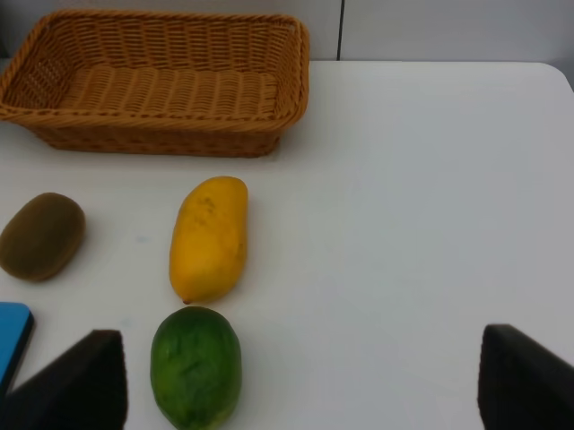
Q1. If something struck the tan basket seen at 153,134 on its left as seen in the photo, would the tan basket seen at 153,134 move toward the edge or the middle of the frame?
1) the edge
2) the middle
A1. 2

Q2. Could the gripper sweep through the whole right half of the photo and hit the part of the tan basket seen at 153,134?
1) yes
2) no
A2. 2

